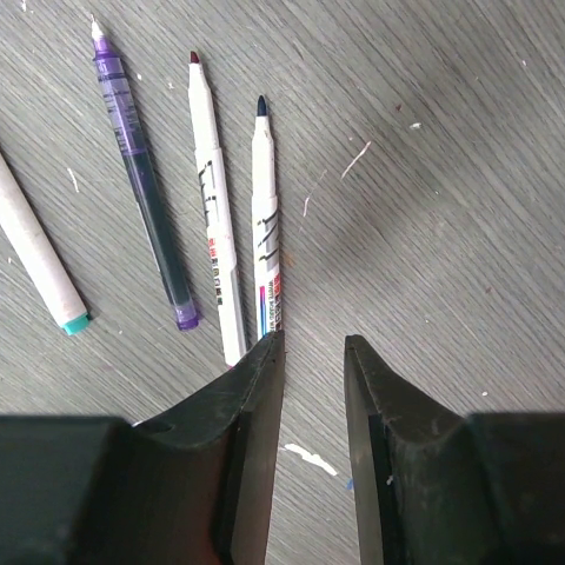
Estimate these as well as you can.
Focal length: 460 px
Is the teal cap on the gripper's line, within 2 inches? Answer: No
What lateral correction lines the TCP up with the pen @ (120,106)? Tell me briefly. Answer: Just about 2.8 inches left.
How far does the TCP still need to travel forward to reach the level of the teal cap? Answer in a sentence. Answer: I'd say 1.5 inches.
Teleop check — nudging the hand 5 inches forward, would it still be short of the pen @ (120,106)? Answer: No
